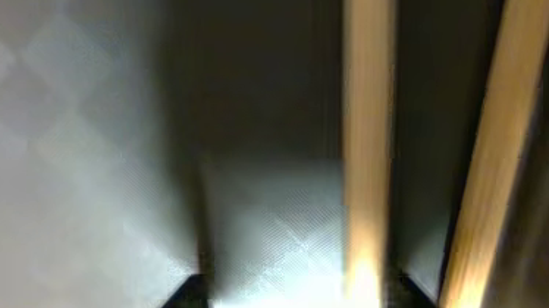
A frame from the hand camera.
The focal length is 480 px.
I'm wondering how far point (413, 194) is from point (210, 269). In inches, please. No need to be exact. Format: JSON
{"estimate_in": 2}
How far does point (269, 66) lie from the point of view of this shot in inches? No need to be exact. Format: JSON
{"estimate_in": 3}
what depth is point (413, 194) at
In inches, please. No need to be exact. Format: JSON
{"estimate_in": 3}
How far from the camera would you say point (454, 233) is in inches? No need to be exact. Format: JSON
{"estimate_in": 4}
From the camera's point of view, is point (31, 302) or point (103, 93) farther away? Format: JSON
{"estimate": "point (31, 302)"}
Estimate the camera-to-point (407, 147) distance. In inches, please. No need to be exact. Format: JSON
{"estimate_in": 3}
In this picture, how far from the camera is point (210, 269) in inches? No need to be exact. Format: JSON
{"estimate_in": 4}
